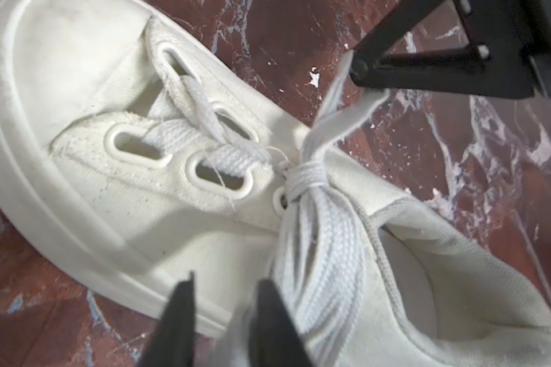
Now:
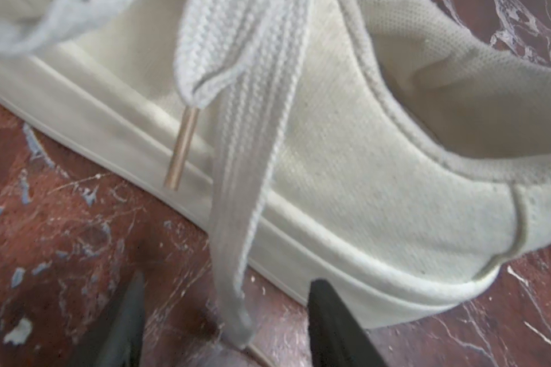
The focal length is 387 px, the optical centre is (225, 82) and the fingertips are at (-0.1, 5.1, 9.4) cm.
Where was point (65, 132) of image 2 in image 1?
[124, 301]
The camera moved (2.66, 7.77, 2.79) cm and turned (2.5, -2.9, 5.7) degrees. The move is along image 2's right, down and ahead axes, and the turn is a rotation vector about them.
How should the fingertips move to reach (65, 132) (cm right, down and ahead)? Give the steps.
Match in image 1: (124, 301)
Lens distortion: small
With the camera's turn undone = (124, 301) rotated by (-2.5, 2.9, -5.7) degrees = (166, 330)
Shift in y = 330 - 132 = 198 px
Pixels from centre = 330 - 82 = 248 px
Depth = (focal length * move down - pixels from centre * move ahead) / shift = (387 * 7.77 - 248 * 2.79) / 198 = (3006.99 - 691.92) / 198 = 2315.07 / 198 = 11.7 cm
Right of the camera = (x - centre x) * depth / focal length = (65 - 225) * 11.7 / 387 = -4.8 cm
Down from the camera = (y - centre y) * depth / focal length = (132 - 82) * 11.7 / 387 = 1.5 cm
Offset = (right, down, depth) - fingertips = (-4.8, 1.5, 11.7) - (-0.1, 5.1, 9.4) = (-4.7, -3.6, 2.3) cm
If I closed now, would that point be between the fingertips? no
